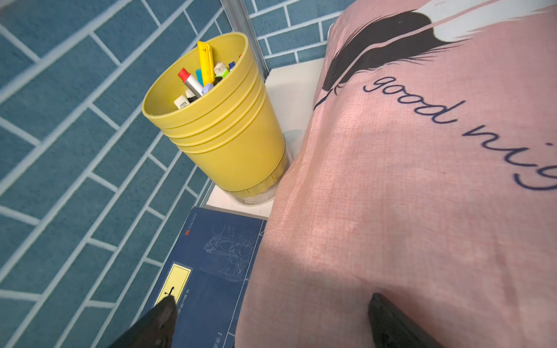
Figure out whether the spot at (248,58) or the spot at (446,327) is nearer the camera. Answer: That would be the spot at (446,327).
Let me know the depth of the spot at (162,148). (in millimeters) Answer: The depth is 330 millimeters.
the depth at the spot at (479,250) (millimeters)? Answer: The depth is 89 millimeters.
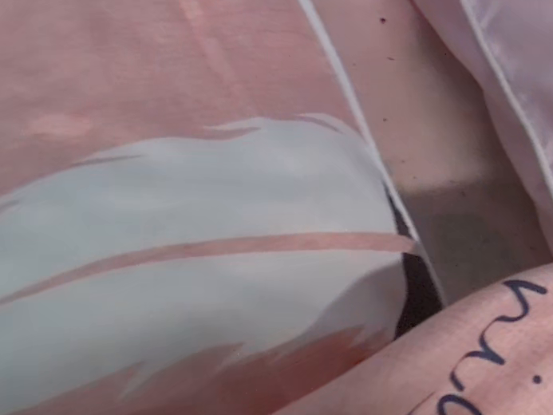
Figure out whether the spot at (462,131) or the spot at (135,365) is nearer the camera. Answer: That would be the spot at (135,365).
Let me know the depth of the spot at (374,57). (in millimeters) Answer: The depth is 262 millimeters.
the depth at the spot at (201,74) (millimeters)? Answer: The depth is 180 millimeters.
